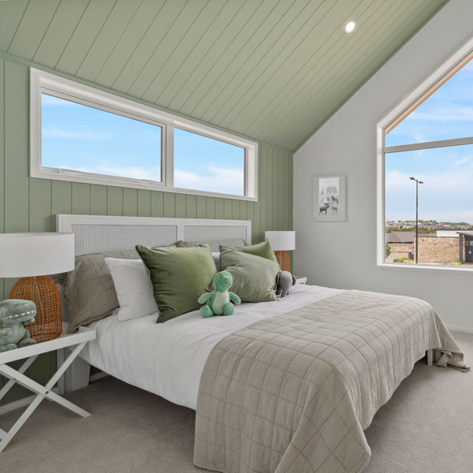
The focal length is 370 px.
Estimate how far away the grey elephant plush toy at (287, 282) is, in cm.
297.5
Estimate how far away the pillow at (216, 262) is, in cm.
301.2
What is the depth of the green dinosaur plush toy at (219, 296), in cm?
231.6
